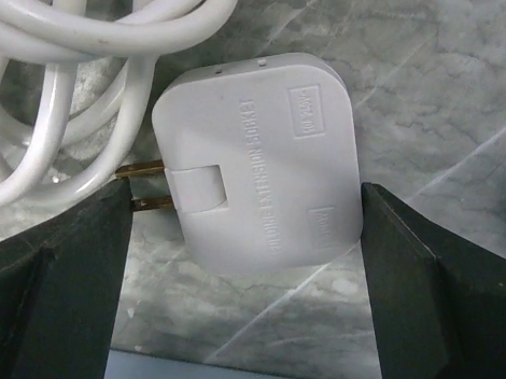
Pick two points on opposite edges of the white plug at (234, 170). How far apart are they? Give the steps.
True size ≈ 5.4 cm
Edge pixels: (168, 181), (355, 150)
Size in the image = √((355 - 168)² + (181 - 150)²) = 190 px
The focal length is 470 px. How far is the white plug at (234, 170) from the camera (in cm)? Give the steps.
Distance = focal length · true size / size in the image = 470 · 5.4 / 190 = 13.4 cm
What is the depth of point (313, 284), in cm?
17.4
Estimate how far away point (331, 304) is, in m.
0.178
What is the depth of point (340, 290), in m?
0.175
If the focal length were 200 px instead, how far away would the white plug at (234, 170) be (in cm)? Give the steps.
Distance = focal length · true size / size in the image = 200 · 5.4 / 190 = 5.7 cm
